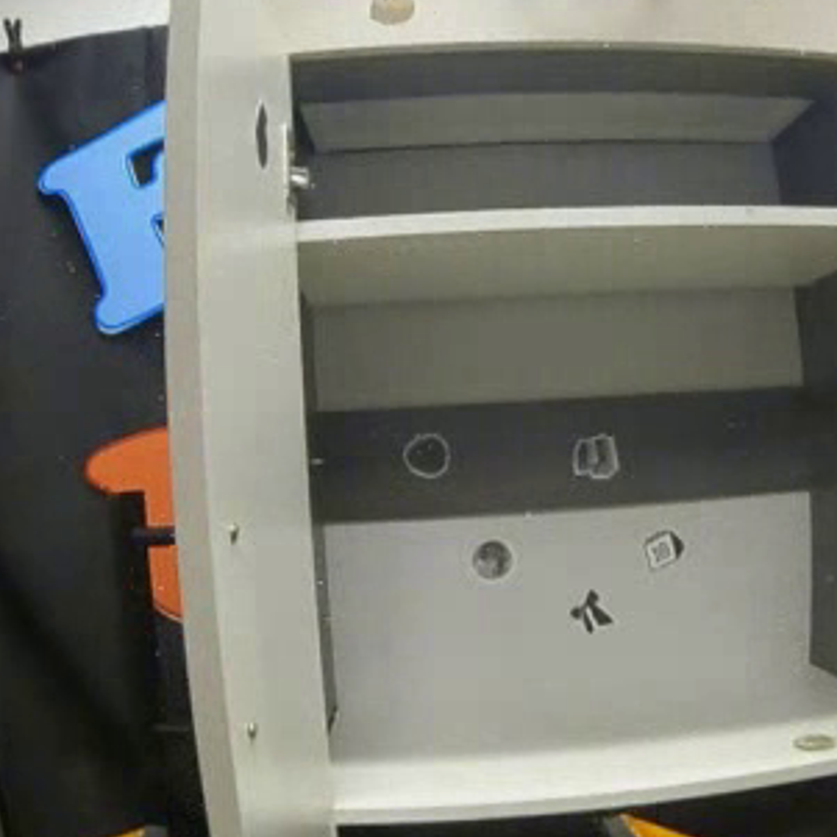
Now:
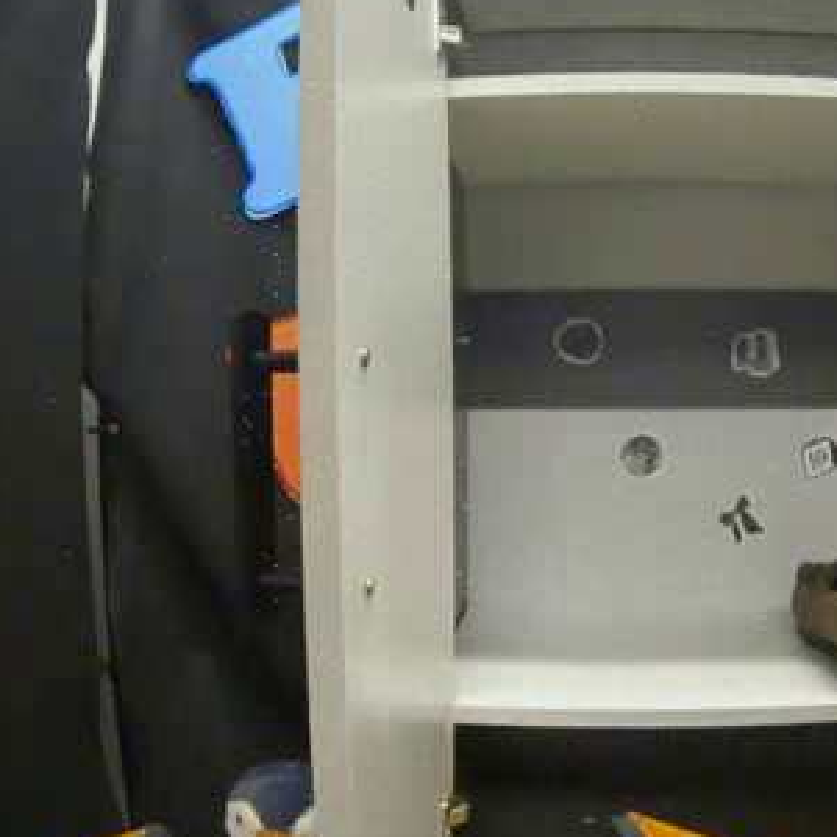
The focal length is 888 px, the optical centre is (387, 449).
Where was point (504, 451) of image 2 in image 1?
[361, 563]
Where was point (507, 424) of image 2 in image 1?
[363, 537]
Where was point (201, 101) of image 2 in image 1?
[53, 212]
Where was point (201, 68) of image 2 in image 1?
[52, 178]
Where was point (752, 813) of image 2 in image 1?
out of view
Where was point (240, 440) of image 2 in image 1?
[109, 552]
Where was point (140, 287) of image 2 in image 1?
out of view
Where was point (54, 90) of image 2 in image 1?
out of view
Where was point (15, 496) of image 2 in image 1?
out of view
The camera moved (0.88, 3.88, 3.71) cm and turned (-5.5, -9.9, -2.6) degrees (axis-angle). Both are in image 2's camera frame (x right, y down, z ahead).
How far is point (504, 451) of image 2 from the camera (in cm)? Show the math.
Same point in image 1: (361, 563)
Lens distortion: too large to triangulate
Estimated depth ~ 81.0 cm
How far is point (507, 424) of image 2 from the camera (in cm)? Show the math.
Same point in image 1: (363, 537)
Lens distortion: too large to triangulate
Estimated depth ~ 80.8 cm
